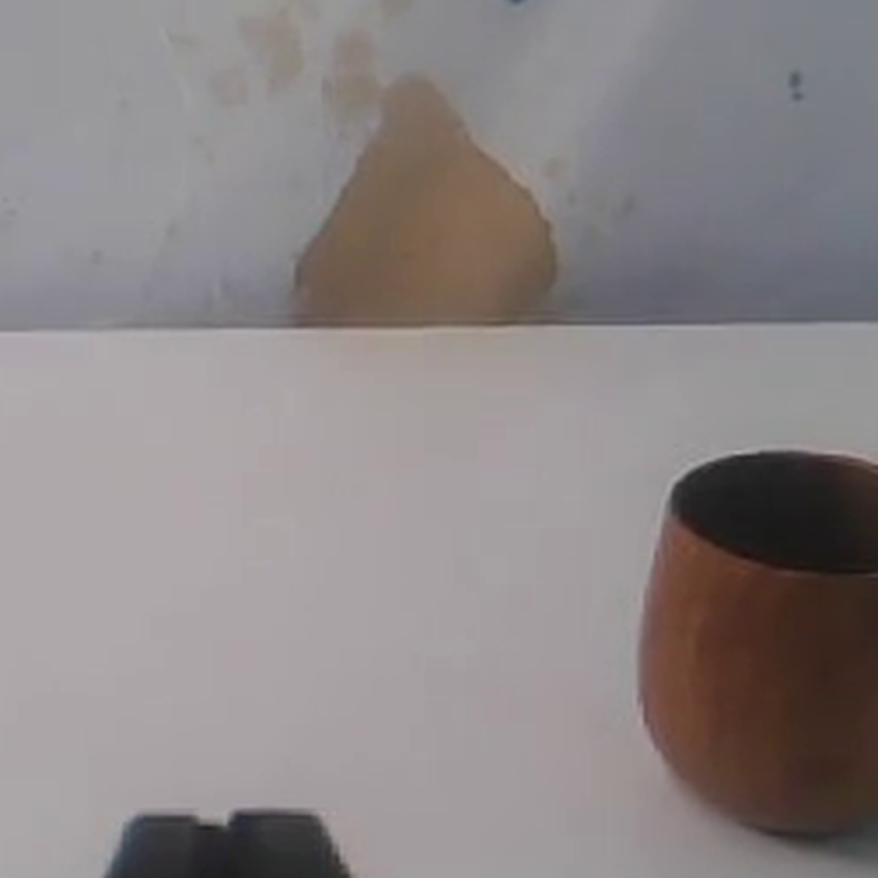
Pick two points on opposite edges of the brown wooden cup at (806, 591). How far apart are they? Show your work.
Actual size ≈ 9.4 cm
Edge pixels: (784, 832), (819, 456)
Size in the image = sqrt((819 - 784)^2 + (832 - 456)^2) = 378 px
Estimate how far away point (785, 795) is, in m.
0.39
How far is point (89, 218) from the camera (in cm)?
76.6
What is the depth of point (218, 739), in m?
0.45
